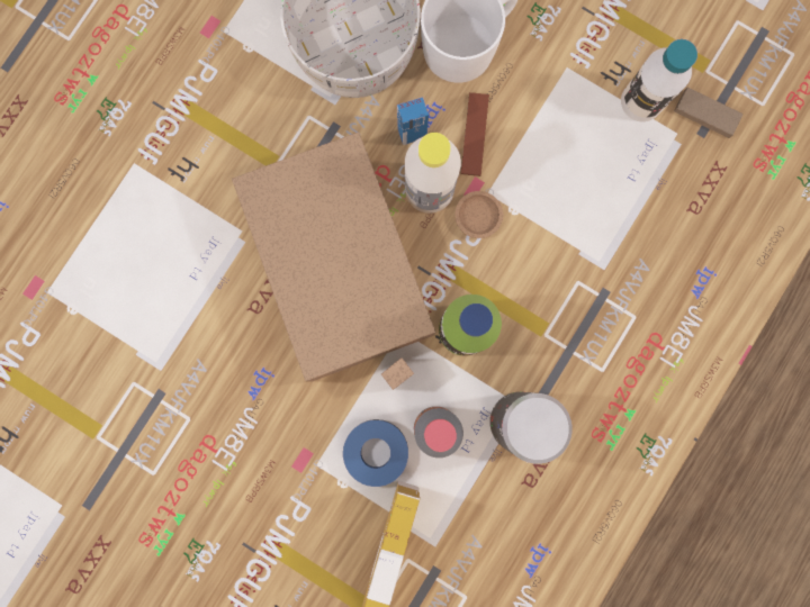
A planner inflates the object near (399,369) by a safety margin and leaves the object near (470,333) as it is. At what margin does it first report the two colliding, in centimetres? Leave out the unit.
4.5
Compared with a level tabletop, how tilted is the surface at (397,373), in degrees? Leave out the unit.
0
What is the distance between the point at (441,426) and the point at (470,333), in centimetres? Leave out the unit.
9.8
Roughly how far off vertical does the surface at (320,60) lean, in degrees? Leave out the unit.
90
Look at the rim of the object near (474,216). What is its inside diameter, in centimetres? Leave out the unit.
4.4
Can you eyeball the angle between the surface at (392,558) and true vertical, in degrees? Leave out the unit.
90
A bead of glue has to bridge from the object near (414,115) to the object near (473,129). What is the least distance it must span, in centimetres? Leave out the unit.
4.2
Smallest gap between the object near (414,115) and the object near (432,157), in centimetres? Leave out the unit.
2.9
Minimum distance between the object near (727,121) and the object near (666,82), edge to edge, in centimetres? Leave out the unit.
1.3
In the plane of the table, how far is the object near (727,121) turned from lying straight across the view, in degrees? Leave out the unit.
27
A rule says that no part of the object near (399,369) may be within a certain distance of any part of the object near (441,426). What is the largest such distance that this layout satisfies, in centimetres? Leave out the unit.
3.7
